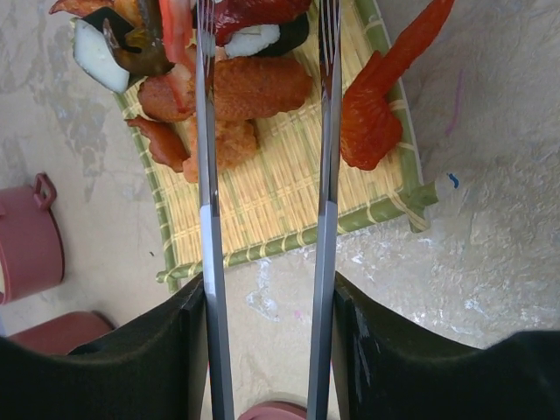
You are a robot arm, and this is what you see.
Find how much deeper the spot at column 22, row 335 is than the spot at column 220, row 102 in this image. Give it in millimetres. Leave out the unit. 192
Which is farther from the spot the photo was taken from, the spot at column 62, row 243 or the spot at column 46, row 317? spot at column 46, row 317
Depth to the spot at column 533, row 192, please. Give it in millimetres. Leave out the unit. 159
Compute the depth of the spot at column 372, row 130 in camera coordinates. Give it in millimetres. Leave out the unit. 160
